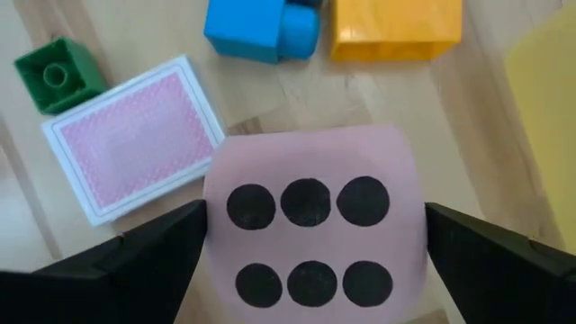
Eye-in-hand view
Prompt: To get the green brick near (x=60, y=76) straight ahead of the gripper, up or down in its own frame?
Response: Up.

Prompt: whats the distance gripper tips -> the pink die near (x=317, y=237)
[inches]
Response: 0.4 inches.

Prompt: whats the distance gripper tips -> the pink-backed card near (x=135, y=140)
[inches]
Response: 4.4 inches.

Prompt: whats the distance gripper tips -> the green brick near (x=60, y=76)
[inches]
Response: 6.3 inches.

